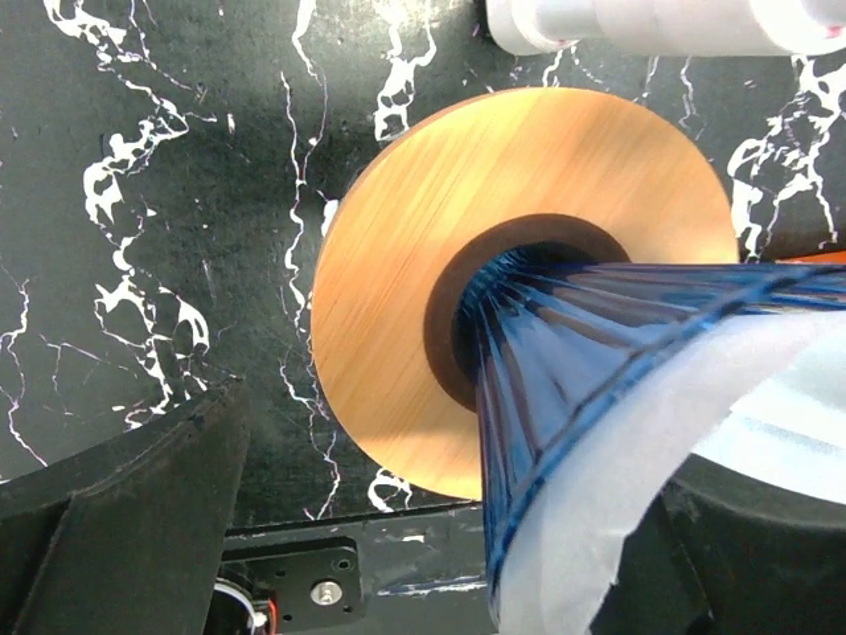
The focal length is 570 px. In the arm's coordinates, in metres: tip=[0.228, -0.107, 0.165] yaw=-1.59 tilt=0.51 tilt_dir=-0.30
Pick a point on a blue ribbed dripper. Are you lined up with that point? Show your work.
Blue ribbed dripper: pixel (574, 327)
Where the gripper would land: (390, 380)
Offset right in the picture ~ 0.026 m
Offset up in the picture ~ 0.035 m
Picture right, in the arm's axes = (cos(yaw), sin(yaw)) = (cos(-1.59), sin(-1.59)) = (-0.019, -1.000)
Picture up, in the arm's axes = (-sin(yaw), cos(yaw)) = (1.000, -0.019)
Move = offset right * picture right + offset up * picture up = 0.026 * (-0.019, -1.000) + 0.035 * (1.000, -0.019) = (0.035, -0.027) m
Target = tip + move = (0.228, -0.107) + (0.035, -0.027) = (0.263, -0.134) m
Length of the move = sqrt(0.035**2 + (-0.027)**2) = 0.044 m
Lined up (within 0.02 m)? 0.044 >= 0.02, so no
